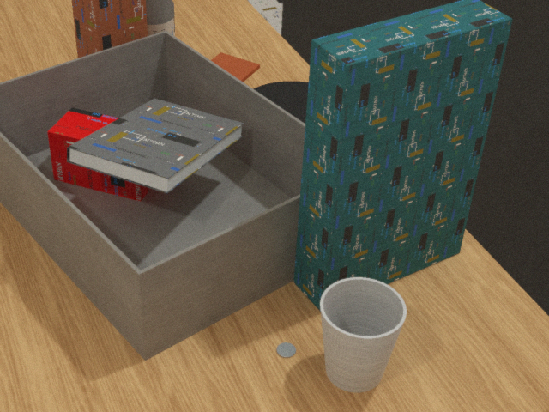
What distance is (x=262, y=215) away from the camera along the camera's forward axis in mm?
907

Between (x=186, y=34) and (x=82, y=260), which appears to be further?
(x=186, y=34)

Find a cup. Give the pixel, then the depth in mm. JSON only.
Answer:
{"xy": [359, 318], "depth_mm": 902}

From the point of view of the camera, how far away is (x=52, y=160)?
43.89 inches

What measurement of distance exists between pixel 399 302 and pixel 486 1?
776 millimetres

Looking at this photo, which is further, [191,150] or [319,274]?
[191,150]

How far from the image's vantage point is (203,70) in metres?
1.18

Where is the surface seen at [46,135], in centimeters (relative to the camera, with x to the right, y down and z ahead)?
(-30.4, -9.5, 117.5)

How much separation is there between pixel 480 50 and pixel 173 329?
1.372 feet

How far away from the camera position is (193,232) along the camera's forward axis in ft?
3.49

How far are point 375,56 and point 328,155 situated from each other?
112 millimetres

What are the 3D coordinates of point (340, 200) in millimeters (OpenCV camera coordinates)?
(65, -6, 877)

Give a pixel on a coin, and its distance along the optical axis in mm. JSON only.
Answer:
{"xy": [286, 350], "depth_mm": 920}

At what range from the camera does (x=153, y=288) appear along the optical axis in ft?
2.80

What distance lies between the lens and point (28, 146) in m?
1.17

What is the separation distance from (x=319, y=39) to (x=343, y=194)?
15.7cm

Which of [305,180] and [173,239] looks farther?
[173,239]

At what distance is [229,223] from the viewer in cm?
107.9

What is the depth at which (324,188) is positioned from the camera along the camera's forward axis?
0.88 meters
